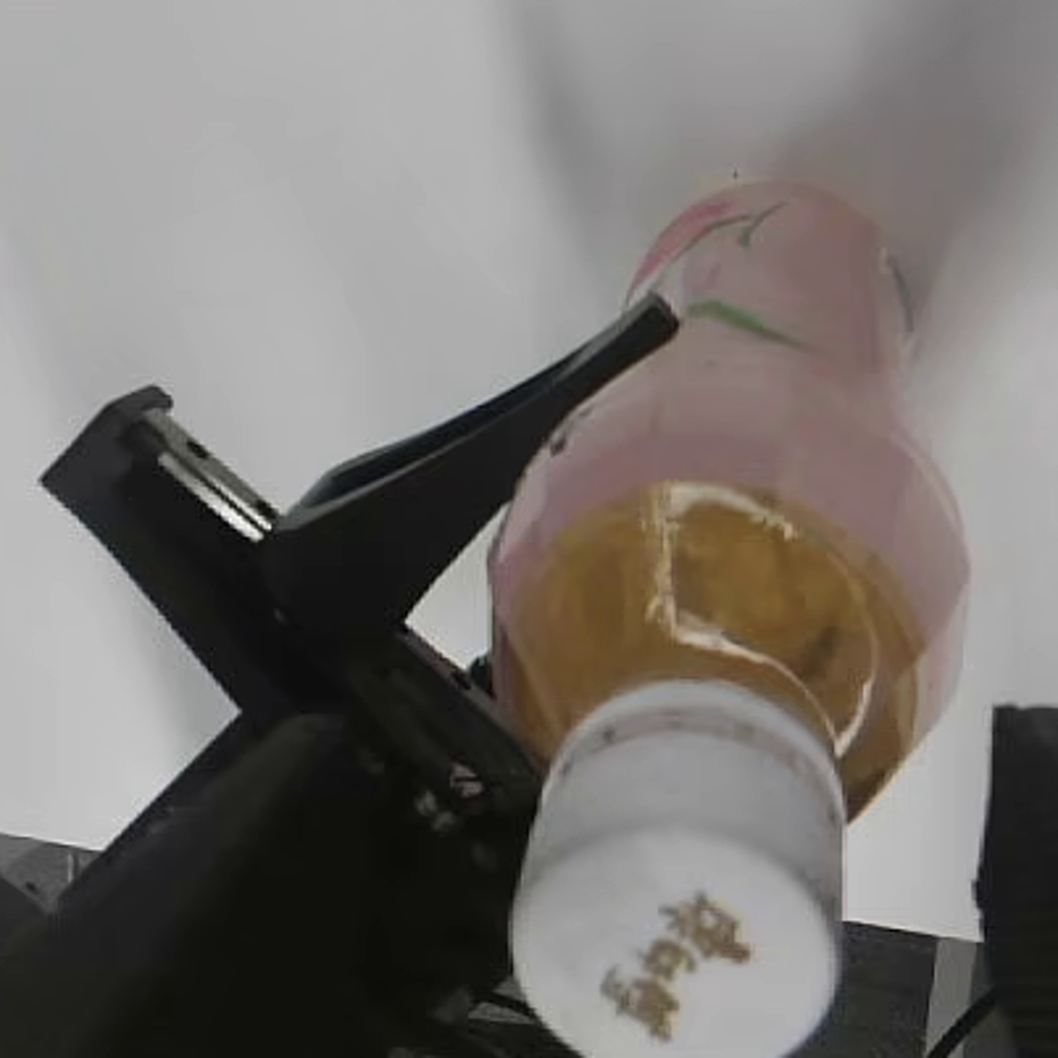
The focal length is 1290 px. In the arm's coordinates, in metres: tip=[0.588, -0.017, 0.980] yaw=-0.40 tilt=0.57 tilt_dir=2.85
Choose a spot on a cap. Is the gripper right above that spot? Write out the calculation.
Cap: pixel (680, 880)
Where the gripper would land: (673, 806)
Error right in the picture: about 0.004 m
Error up in the picture: about -0.003 m
Picture right, in the arm's axes = (cos(yaw), sin(yaw)) = (cos(-0.40), sin(-0.40)) = (0.921, -0.389)
Picture up, in the arm's axes = (-sin(yaw), cos(yaw)) = (0.389, 0.921)
Move = error right * picture right + error up * picture up = 0.004 * (0.921, -0.389) + (-0.003) * (0.389, 0.921) = (0.003, -0.004) m
Target = tip + move = (0.588, -0.017) + (0.003, -0.004) = (0.591, -0.021) m
Length of the move = sqrt(0.003^2 + (-0.004)^2) = 0.005 m
Lined up (within 0.02 m)? 0.005 < 0.02, so yes
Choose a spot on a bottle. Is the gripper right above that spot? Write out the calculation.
Bottle: pixel (759, 535)
Where the gripper would land: (673, 806)
Error right in the picture: about -0.010 m (as if seen from straight overhead; perspective puts the point's pixel right of the landing spot)
Error up in the picture: about 0.011 m
Picture right, in the arm's axes = (cos(yaw), sin(yaw)) = (cos(-0.40), sin(-0.40)) = (0.921, -0.389)
Picture up, in the arm's axes = (-sin(yaw), cos(yaw)) = (0.389, 0.921)
Move = error right * picture right + error up * picture up = -0.010 * (0.921, -0.389) + 0.011 * (0.389, 0.921) = (-0.005, 0.014) m
Target = tip + move = (0.588, -0.017) + (-0.005, 0.014) = (0.583, -0.003) m
Length of the move = sqrt((-0.005)^2 + 0.014^2) = 0.015 m
Lined up (within 0.02 m)? 0.015 < 0.02, so yes
